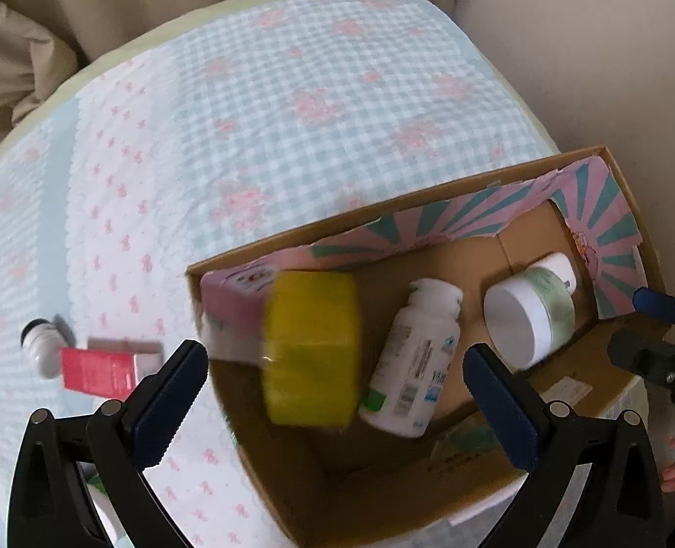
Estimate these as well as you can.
The image puts the red carton at (x=100, y=368) at a depth of 0.201 meters.
The white lid at (x=528, y=320) has a depth from the camera of 0.185 meters.
The range from the camera to the checked bedspread at (x=287, y=104) is 0.311 meters.
Comparing the spot at pixel (x=253, y=71) and the spot at pixel (x=120, y=428), the more distant object is the spot at pixel (x=253, y=71).
From the look of it, the spot at pixel (x=533, y=399) is 0.072 meters from the camera.
